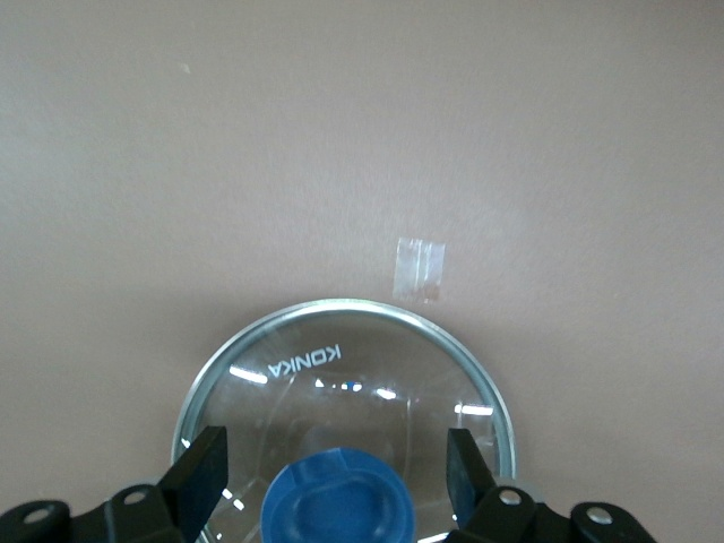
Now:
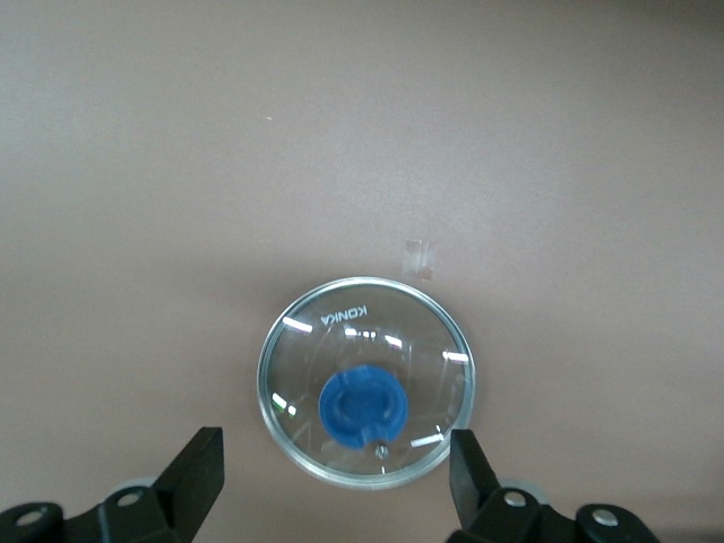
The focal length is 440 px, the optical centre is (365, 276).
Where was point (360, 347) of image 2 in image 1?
[333, 410]
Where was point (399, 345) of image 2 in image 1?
[394, 402]
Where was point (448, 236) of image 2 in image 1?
[460, 233]
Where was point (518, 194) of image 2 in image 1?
[561, 165]
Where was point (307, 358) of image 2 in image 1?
[251, 429]
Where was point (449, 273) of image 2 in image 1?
[465, 288]
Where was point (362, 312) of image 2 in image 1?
[333, 355]
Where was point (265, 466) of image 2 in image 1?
out of view
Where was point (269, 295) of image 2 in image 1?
[190, 335]
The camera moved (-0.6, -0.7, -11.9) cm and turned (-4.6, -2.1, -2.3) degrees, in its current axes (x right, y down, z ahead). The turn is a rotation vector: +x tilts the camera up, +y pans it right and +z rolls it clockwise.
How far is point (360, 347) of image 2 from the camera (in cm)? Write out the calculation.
In image 1: (333, 410)
Lens distortion: small
Corrected for the turn = (333, 410) rotated by (4.6, 2.1, 2.3) degrees = (345, 371)
Shift in y = 371 - 347 = 24 px
Pixels from centre = 371 - 276 = 95 px
Depth = (focal length * move down - pixels from centre * move ahead) / shift = (440 * (-0.7) - 95 * (-11.9)) / 24 = (-308 - (-1130.5)) / 24 = 822.5 / 24 = 34.3 cm
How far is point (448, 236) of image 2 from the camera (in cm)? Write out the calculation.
In image 1: (460, 233)
Lens distortion: small
Corrected for the turn = (460, 233) rotated by (4.6, 2.1, 2.3) degrees = (481, 201)
Shift in y = 201 - 236 = -35 px
Pixels from centre = 201 - 276 = -75 px
Depth = (focal length * move down - pixels from centre * move ahead) / shift = (440 * (-0.7) - (-75) * (-11.9)) / (-35) = (-308 - 892.5) / (-35) = -1200.5 / (-35) = 34.3 cm
